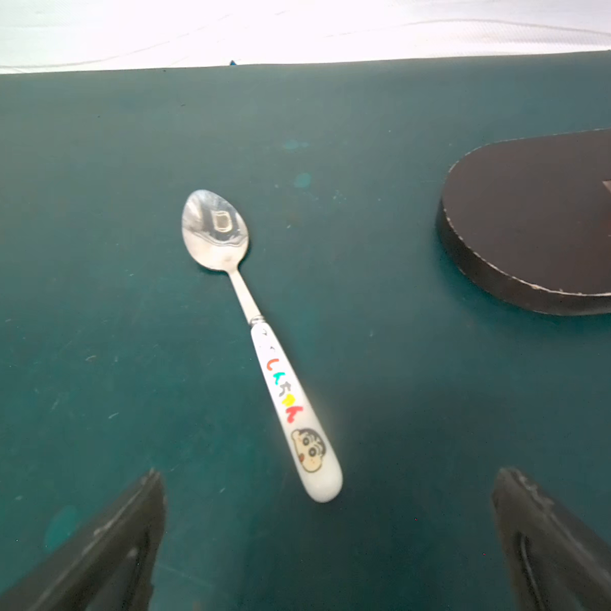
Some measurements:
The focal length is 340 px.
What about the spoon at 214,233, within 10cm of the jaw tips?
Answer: no
